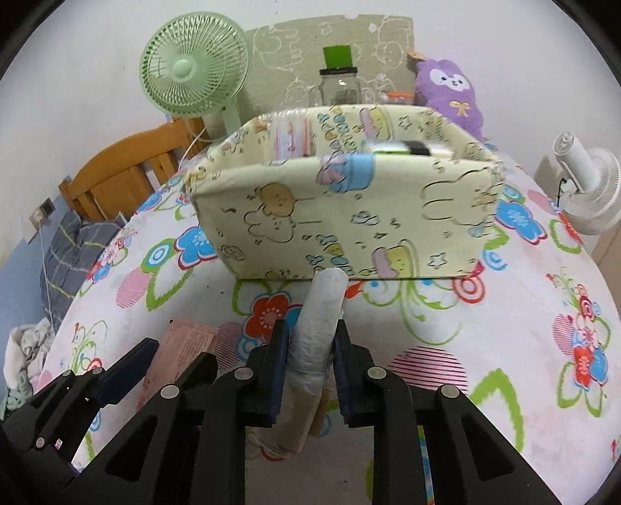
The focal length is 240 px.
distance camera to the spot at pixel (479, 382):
10.4 cm
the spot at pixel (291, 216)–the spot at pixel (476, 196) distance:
10.6 cm
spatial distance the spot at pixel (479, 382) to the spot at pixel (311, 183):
15.3 cm
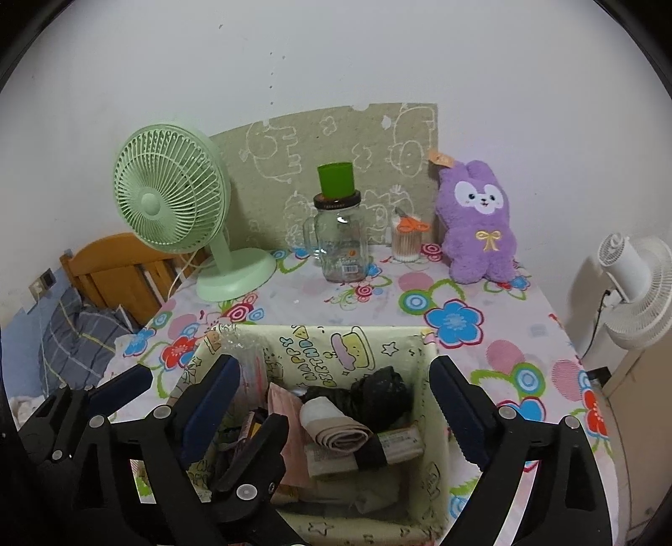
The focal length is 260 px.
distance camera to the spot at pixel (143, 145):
23.8 cm
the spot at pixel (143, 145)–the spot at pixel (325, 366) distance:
36.1 cm
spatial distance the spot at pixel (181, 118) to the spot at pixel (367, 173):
42.7 cm
